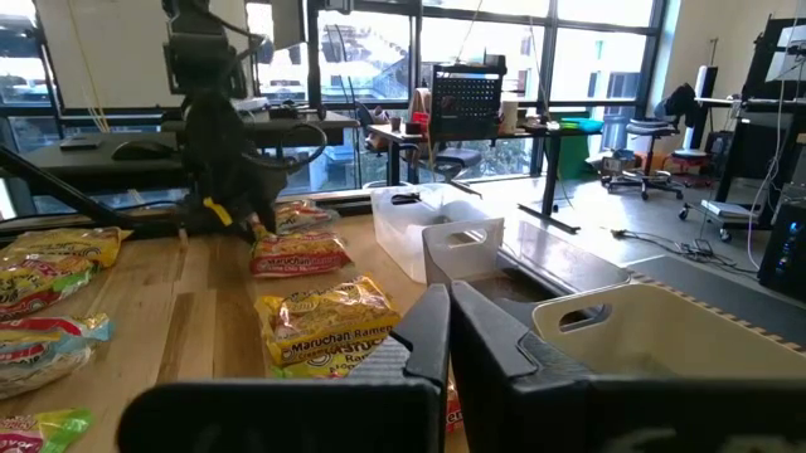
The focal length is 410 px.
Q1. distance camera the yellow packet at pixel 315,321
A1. about 38.5 centimeters

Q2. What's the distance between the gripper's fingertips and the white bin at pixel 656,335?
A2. about 32.4 centimeters

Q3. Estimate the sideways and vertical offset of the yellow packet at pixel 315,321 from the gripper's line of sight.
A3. left 10.1 centimeters / down 16.0 centimeters

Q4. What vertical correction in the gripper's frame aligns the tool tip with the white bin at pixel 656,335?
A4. down 15.4 centimeters

